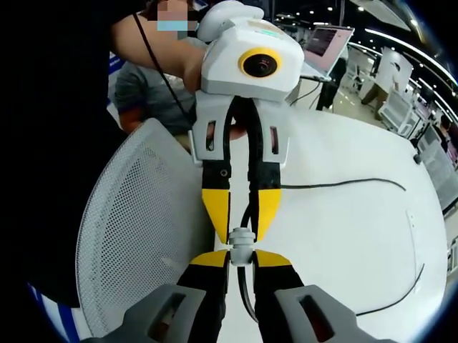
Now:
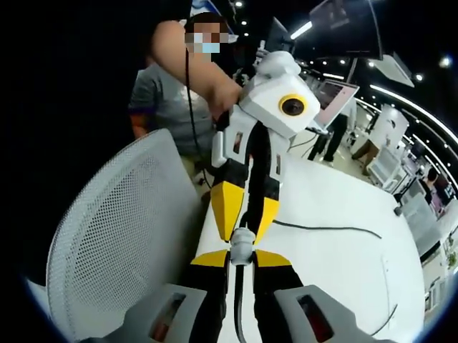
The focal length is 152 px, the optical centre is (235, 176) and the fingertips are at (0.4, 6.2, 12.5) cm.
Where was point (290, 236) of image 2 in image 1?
[310, 199]
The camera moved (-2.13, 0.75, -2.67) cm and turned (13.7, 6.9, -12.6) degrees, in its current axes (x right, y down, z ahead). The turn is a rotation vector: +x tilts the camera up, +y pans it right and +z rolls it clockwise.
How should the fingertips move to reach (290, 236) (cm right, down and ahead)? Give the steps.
In image 1: (310, 199)
Lens distortion: too large to triangulate
Depth by eye ≈ 30.4 cm
Right of the camera ≈ 12.4 cm
Down from the camera ≈ 13.4 cm
From the fingertips = (right, down, depth) - fingertips = (12.4, 13.4, 30.4) - (0.4, 6.2, 12.5) = (12.0, 7.2, 17.9) cm
Between the fingers? no
